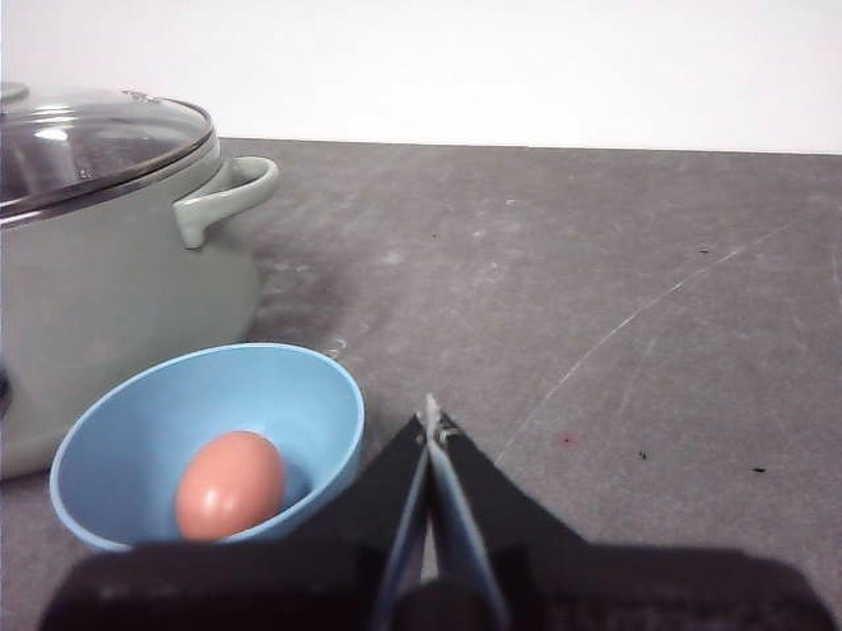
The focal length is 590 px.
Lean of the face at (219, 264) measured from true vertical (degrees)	3°
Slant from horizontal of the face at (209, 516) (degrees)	35°
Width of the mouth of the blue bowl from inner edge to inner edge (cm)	11.0 centimetres
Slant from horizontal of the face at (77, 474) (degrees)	69°
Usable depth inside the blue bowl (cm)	4.9 centimetres
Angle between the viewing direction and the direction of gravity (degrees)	58°
